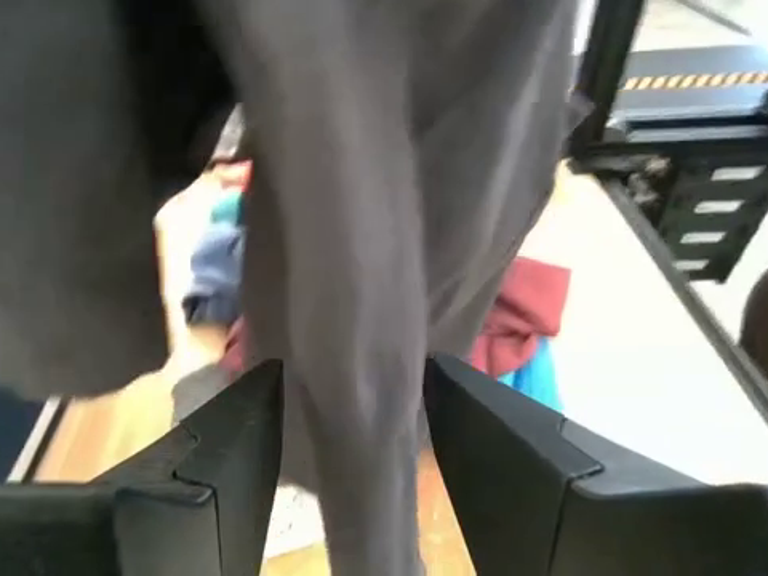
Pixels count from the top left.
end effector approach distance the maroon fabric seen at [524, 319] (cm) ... 22.9
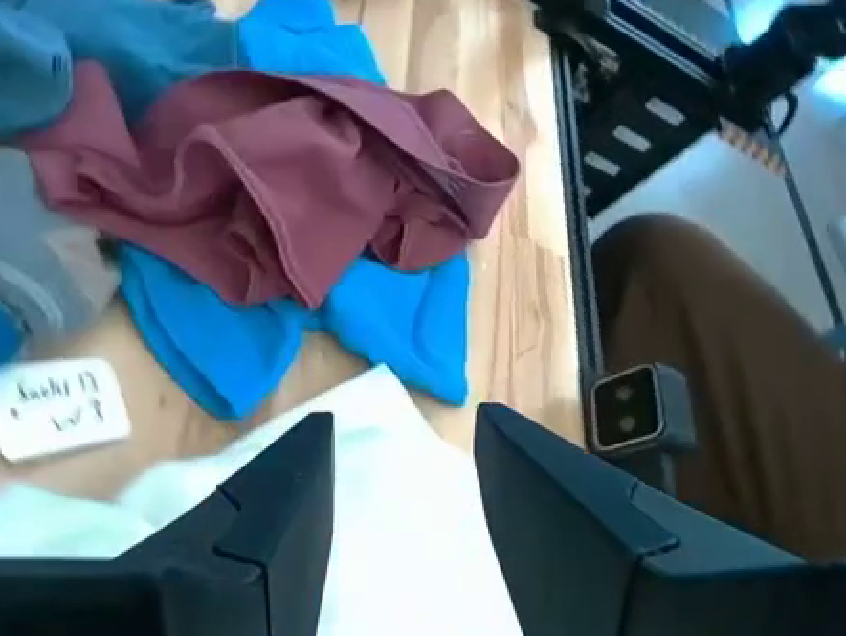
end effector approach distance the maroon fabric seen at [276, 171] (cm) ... 18.1
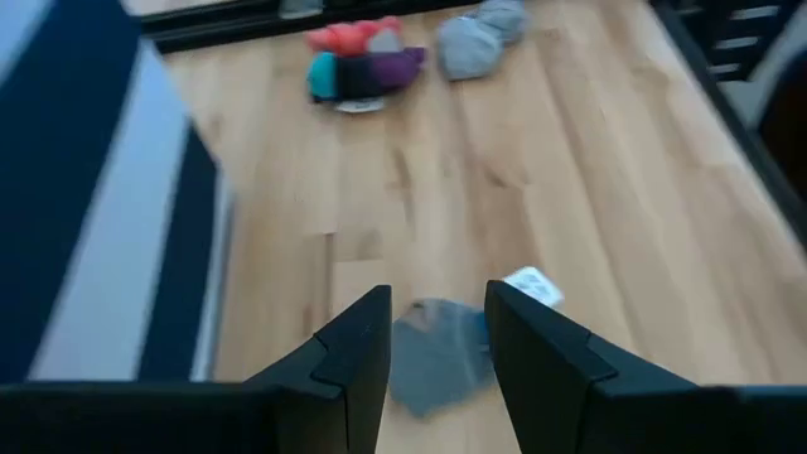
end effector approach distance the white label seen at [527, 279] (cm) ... 20.4
